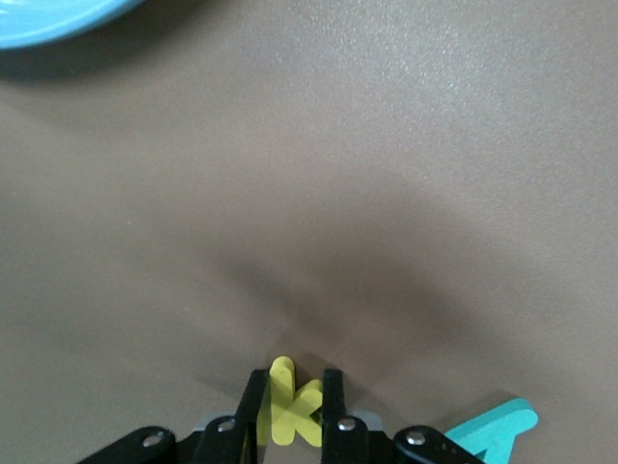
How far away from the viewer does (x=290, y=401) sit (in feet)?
0.485

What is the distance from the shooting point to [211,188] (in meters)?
0.147

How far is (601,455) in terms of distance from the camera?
143 millimetres

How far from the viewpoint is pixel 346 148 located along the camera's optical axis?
0.452 feet

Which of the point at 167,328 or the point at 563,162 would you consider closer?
the point at 563,162

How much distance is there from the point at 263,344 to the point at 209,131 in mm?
81

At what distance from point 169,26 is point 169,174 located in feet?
0.162

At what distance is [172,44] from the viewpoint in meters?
0.139

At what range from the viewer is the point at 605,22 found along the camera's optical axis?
0.392 feet

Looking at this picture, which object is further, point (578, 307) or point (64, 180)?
point (64, 180)

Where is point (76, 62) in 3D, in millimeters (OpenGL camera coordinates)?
(-81, 59, -145)

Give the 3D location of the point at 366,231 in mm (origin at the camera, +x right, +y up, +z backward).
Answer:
(20, 0, -142)

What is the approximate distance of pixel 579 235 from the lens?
13.1 cm

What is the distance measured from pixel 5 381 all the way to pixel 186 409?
0.268 ft

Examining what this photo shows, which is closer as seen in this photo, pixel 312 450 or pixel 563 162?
pixel 563 162

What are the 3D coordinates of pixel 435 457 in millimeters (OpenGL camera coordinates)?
(32, -57, -99)

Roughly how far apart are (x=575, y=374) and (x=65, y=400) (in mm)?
203

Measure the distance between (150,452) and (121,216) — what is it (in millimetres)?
86

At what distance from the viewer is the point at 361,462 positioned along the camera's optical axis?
0.093m

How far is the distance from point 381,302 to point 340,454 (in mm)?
58

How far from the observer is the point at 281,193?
144 mm
